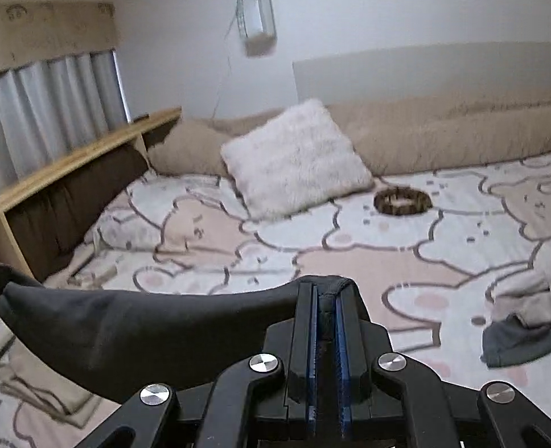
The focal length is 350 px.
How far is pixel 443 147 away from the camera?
101.5 centimetres

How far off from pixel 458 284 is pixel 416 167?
1.882 feet

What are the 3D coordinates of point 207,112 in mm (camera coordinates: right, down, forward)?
(-318, -497, 1523)

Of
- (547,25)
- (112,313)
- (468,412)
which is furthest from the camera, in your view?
(547,25)

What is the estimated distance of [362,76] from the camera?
50.25 inches

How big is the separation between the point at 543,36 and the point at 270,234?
134.2 cm

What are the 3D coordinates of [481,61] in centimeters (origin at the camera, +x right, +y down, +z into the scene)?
(80.0, -64.4, 111.0)

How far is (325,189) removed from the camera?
1.021m

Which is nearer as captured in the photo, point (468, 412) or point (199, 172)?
point (468, 412)

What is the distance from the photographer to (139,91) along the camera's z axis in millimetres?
1558

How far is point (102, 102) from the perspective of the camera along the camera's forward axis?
4.692ft

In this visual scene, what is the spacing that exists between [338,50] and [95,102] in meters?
1.079

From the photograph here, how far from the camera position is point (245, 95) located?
1445mm

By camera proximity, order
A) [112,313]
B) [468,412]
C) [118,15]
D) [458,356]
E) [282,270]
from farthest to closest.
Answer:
[118,15]
[282,270]
[458,356]
[112,313]
[468,412]

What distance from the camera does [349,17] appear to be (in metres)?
1.184

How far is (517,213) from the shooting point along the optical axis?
702 millimetres

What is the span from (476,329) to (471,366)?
0.080 m

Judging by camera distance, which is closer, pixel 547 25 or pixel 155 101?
pixel 547 25

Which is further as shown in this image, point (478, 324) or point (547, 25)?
point (547, 25)

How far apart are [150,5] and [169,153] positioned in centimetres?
77.1

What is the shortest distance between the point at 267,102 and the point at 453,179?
83.6 cm

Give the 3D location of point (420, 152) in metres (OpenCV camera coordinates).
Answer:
(0.460, -0.228, 1.039)

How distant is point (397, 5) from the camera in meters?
1.109
